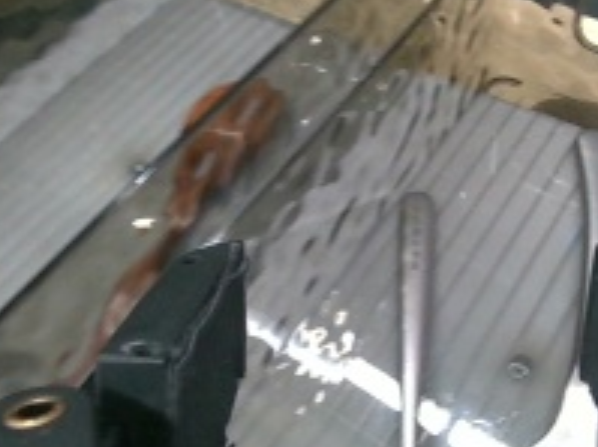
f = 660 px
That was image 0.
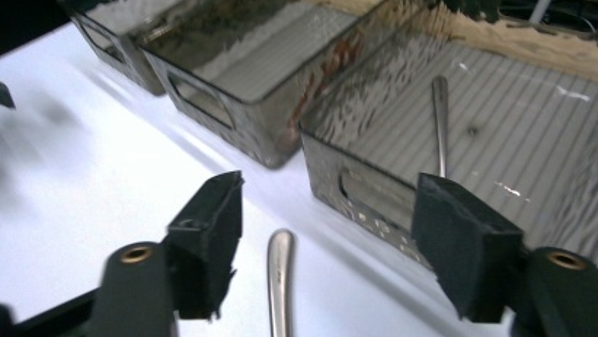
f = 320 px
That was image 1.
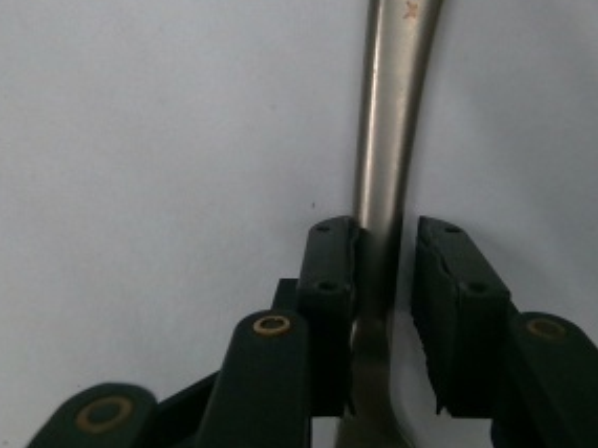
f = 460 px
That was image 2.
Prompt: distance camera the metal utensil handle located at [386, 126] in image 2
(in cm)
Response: Approx. 9.7 cm.

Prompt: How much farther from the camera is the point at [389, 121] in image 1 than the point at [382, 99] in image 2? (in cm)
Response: 18.8 cm.

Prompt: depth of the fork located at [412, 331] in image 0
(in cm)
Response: Approx. 22.8 cm.

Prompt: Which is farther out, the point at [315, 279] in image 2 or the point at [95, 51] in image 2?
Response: The point at [95, 51] in image 2.

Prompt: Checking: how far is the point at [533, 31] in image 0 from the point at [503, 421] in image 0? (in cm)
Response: Approx. 16.2 cm.

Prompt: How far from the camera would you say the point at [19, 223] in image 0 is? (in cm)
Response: Approx. 29.3 cm.

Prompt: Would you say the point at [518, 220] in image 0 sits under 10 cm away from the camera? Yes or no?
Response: No.

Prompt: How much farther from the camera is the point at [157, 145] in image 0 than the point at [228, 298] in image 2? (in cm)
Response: 19.7 cm.

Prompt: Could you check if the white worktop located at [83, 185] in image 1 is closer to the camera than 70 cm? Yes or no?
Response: Yes.

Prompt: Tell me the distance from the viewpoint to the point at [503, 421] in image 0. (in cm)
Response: Approx. 20.6 cm.

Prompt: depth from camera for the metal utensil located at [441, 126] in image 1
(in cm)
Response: Approx. 27.1 cm.

